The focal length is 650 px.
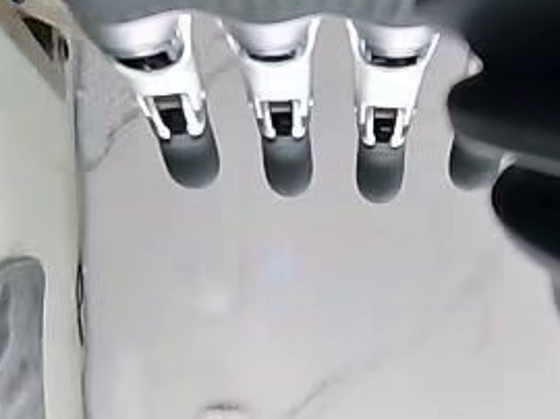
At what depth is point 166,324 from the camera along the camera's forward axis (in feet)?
2.509

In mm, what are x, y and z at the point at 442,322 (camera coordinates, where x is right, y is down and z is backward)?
(205, 142, -794)

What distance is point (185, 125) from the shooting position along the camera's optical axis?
0.175 metres

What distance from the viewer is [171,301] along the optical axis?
2.503ft

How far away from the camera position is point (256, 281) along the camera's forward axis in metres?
0.769

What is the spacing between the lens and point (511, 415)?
814 mm

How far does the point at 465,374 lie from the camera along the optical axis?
80.2 cm

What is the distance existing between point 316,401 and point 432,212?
0.903ft

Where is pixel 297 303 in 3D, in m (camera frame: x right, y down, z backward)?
(0.021, 0.113, -0.775)

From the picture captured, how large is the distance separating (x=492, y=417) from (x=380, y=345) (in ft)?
0.635

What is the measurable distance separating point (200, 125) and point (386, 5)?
0.330ft

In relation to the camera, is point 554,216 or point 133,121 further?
point 133,121

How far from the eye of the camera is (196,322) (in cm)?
76.7

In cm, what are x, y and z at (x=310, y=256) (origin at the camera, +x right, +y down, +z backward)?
(3.6, 5.6, -77.3)

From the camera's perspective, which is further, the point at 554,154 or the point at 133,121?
the point at 133,121

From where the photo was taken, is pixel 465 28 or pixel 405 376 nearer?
pixel 465 28

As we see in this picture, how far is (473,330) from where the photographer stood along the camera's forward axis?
0.798 meters

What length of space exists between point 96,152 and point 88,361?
23.2 centimetres

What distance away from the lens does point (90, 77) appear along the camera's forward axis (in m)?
0.733

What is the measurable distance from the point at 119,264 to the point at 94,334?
8.5 centimetres

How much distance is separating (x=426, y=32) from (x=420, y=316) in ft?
2.283
